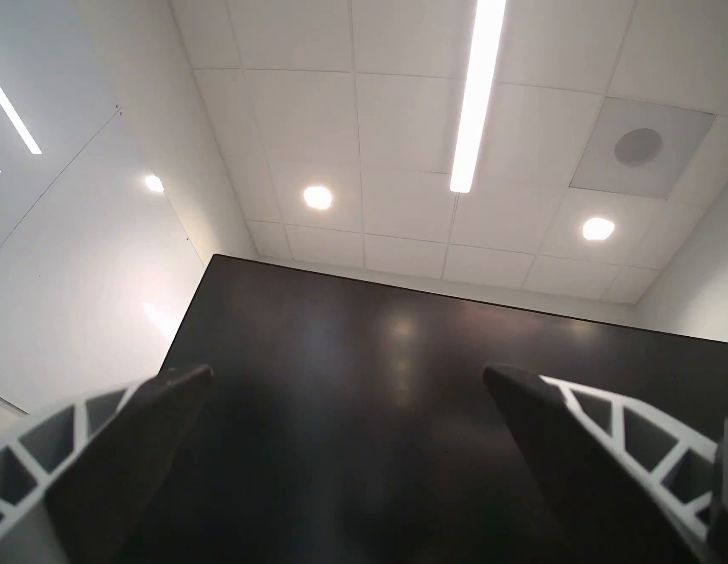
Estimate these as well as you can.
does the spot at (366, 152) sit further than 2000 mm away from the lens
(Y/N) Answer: Y
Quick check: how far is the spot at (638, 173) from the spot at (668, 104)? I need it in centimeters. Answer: About 43.9 cm apart.
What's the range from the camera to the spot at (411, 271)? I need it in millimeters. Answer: Close to 3194 mm.
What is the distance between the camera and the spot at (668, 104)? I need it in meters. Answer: Roughly 1.757 m from the viewpoint.
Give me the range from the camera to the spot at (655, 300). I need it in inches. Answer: The spot at (655, 300) sits about 107.0 in away.
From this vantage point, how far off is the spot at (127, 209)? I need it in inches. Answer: The camera is 71.2 in from the spot at (127, 209).
